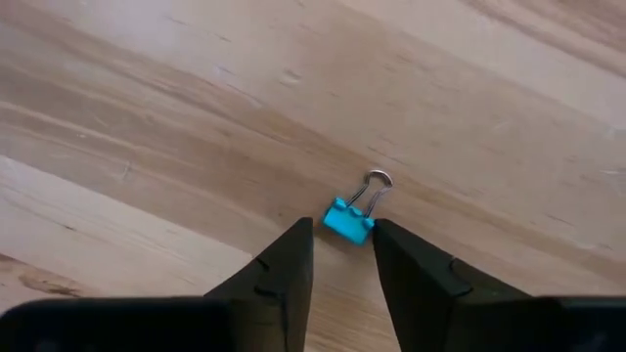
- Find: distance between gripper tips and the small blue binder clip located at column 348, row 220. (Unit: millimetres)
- 9 mm
